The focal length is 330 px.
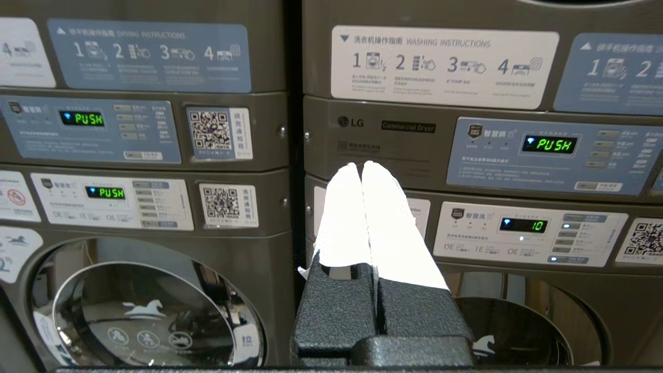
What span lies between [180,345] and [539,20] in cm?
91.9

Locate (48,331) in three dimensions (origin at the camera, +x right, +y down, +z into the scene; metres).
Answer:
(-0.659, 0.341, 0.780)

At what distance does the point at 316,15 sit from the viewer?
456 millimetres

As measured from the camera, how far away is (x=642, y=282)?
562mm

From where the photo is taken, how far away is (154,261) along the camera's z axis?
2.226ft

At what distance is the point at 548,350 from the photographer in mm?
666

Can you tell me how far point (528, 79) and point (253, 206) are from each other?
46.8 centimetres

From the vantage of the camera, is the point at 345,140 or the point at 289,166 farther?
the point at 289,166

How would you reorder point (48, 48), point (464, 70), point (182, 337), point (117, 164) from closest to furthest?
1. point (464, 70)
2. point (48, 48)
3. point (117, 164)
4. point (182, 337)

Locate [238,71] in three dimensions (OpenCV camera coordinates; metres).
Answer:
(-0.139, -0.171, 0.502)

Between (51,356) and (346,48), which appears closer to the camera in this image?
(346,48)

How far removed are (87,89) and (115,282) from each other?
0.420 metres

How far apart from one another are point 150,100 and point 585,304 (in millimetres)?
818

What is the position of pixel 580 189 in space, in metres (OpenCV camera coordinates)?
(0.371, 0.006, 0.494)

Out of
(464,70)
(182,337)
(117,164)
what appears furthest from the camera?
(182,337)

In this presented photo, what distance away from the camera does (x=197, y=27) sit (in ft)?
1.561

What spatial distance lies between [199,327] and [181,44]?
0.598 meters

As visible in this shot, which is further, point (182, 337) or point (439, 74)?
point (182, 337)

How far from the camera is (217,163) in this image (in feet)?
1.867

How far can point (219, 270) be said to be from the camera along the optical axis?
67.3cm

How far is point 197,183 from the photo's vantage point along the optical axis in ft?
1.926

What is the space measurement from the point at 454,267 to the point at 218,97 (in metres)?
0.480

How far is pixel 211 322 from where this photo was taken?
0.748m
